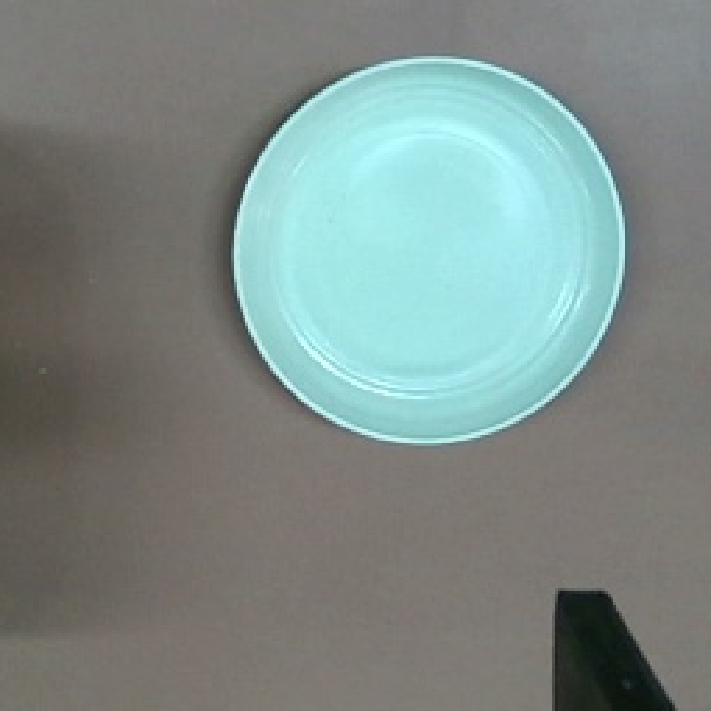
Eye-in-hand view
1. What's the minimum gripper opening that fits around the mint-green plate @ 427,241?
19.8 cm.
